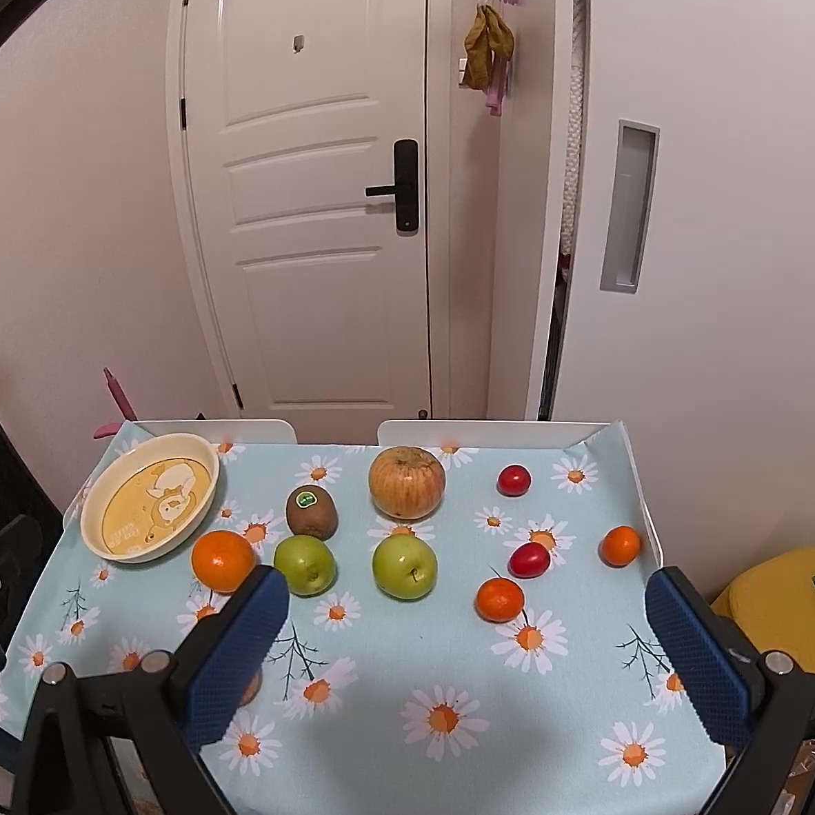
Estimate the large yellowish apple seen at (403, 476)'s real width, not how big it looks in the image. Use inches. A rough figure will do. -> 3 in
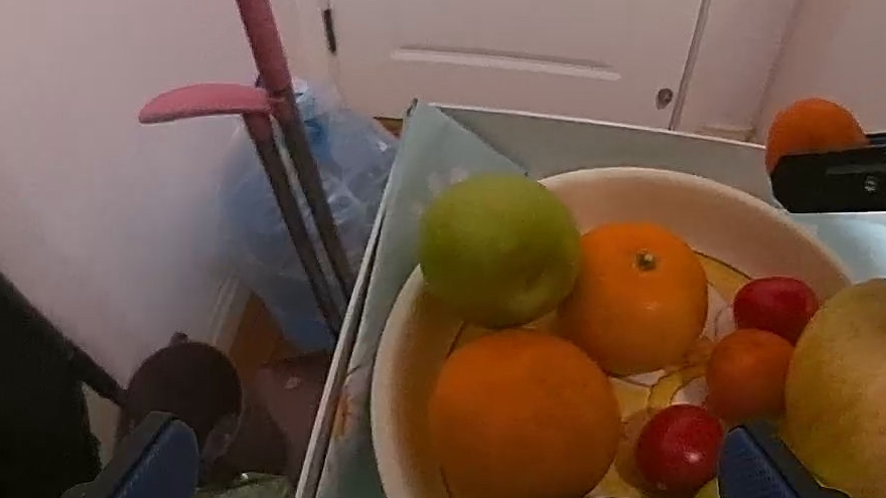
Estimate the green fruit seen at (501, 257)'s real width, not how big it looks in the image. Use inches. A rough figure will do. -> 2 in
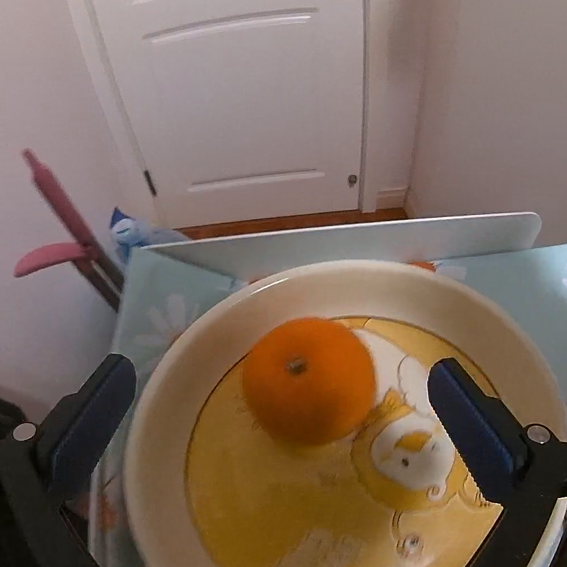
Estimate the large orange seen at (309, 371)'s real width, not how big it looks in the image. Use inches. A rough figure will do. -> 2 in
